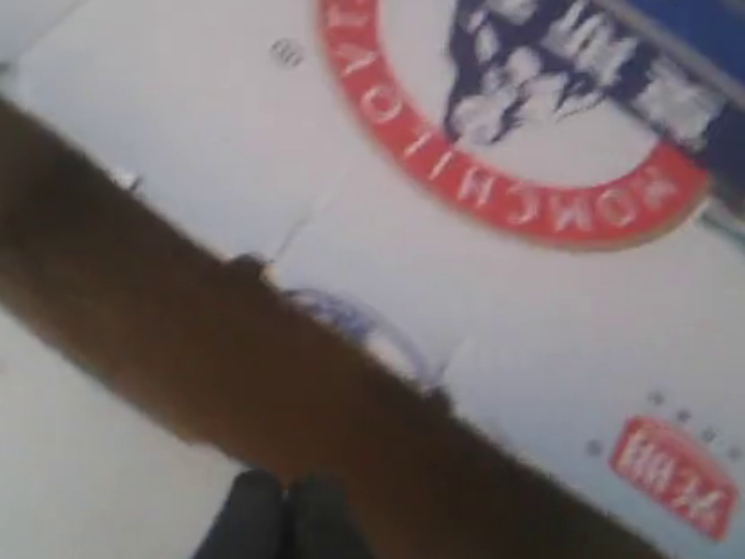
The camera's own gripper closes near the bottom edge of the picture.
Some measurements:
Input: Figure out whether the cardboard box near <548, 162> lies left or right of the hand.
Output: My answer: right.
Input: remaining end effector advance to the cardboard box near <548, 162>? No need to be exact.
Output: Looks like 13cm.
